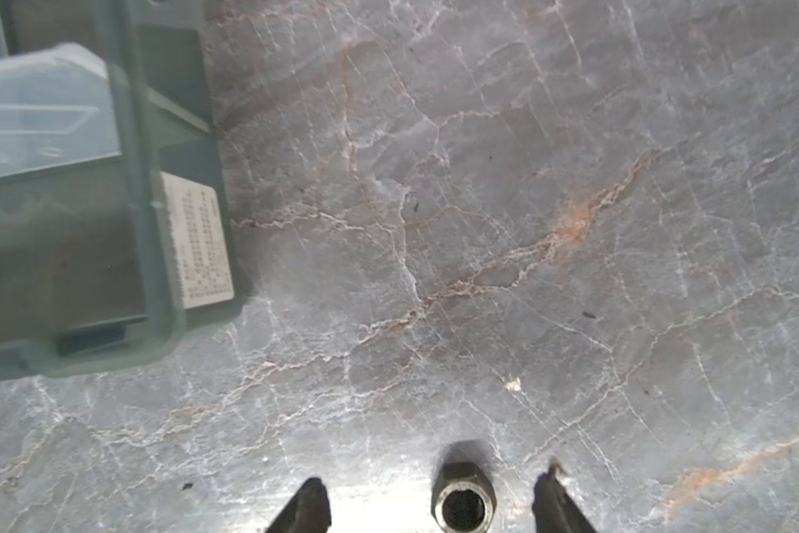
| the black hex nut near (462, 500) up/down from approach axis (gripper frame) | 3.9 cm down. |
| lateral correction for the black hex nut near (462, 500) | 1.4 cm to the right. |
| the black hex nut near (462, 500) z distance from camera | 13.7 cm. |
